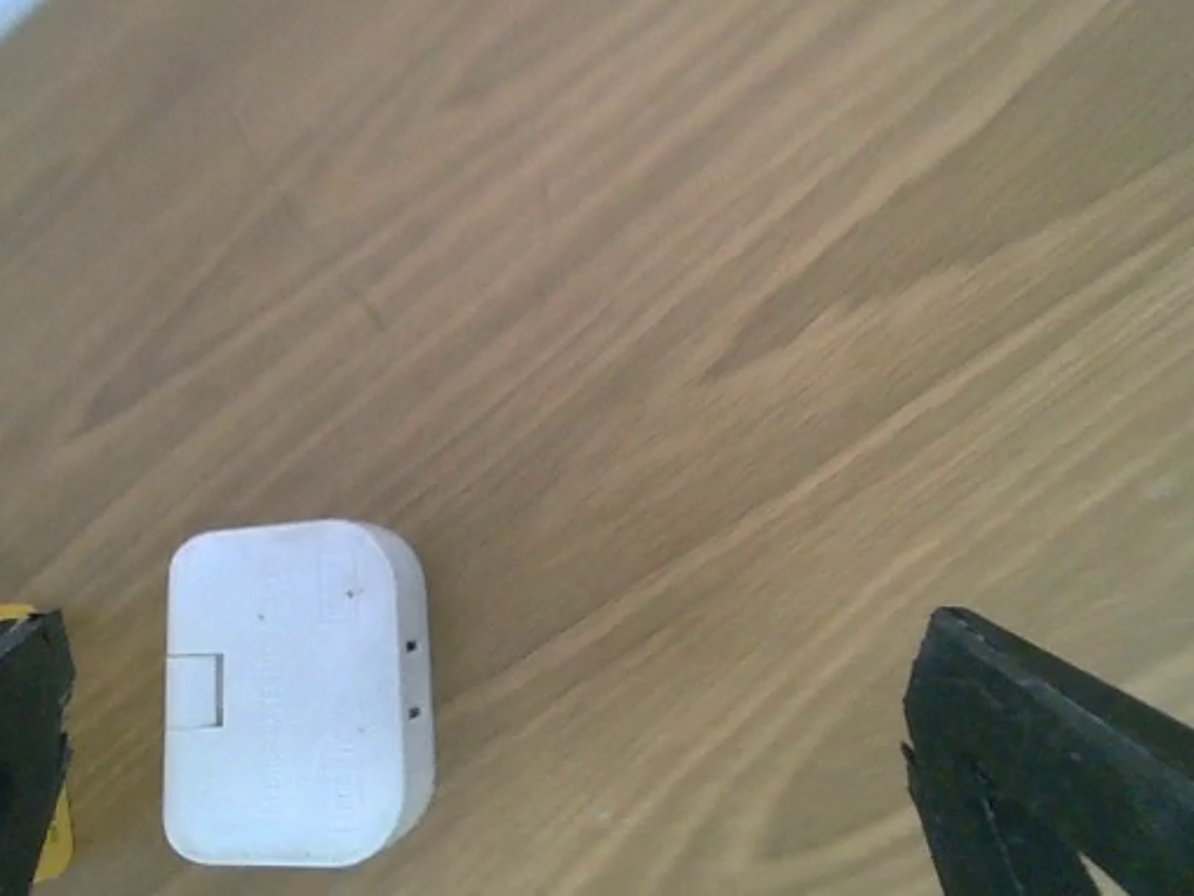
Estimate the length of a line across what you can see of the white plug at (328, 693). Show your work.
Actual size ≈ 5.5 cm
Edges: (168, 693), (431, 693)
Size in pixels = 431 − 168 = 263 px
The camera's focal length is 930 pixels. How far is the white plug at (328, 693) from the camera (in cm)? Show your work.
Distance from the camera = focal length × actual size / size in pixels = 930 × 5.5 / 263 = 19.4 cm
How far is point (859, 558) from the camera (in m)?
0.17
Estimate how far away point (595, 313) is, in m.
0.20
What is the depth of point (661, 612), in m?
0.18
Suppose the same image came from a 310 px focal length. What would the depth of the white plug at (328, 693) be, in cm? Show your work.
Distance from the camera = focal length × actual size / size in pixels = 310 × 5.5 / 263 = 6.5 cm
